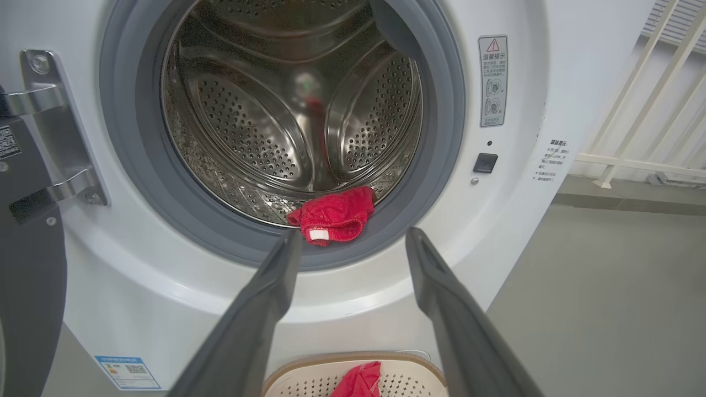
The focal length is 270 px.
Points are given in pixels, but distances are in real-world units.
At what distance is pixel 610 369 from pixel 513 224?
2.125 ft

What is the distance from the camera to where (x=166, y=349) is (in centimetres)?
39.7

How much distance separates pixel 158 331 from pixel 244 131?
1.448 ft

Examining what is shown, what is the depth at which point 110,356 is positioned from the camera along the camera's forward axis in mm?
395

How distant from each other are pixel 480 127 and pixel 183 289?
0.411 m

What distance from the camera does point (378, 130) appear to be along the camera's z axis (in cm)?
64.1

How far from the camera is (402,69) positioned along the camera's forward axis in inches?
22.69

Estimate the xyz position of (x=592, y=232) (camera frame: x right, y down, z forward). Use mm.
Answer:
(1110, 88, 1215)

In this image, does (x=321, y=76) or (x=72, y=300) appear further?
(x=321, y=76)

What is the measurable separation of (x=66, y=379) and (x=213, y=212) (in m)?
0.502

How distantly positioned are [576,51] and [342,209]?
30.8 centimetres

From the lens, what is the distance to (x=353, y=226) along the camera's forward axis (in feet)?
1.214

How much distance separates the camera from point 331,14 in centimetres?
49.8

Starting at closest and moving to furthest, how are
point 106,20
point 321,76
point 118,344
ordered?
point 106,20 < point 118,344 < point 321,76

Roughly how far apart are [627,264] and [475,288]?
1.109m

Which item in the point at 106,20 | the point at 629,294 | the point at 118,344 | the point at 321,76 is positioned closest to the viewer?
the point at 106,20

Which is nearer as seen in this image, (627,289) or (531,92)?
(531,92)

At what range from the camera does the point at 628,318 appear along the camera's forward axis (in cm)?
78.7

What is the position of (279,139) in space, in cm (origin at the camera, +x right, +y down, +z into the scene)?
(-17.6, -17.8, 64.3)

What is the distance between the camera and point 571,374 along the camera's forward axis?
0.617m

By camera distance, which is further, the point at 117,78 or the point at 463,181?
the point at 463,181

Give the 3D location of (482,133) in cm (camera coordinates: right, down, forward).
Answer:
(14.0, -8.7, 28.8)

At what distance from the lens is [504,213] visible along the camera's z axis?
0.326 m
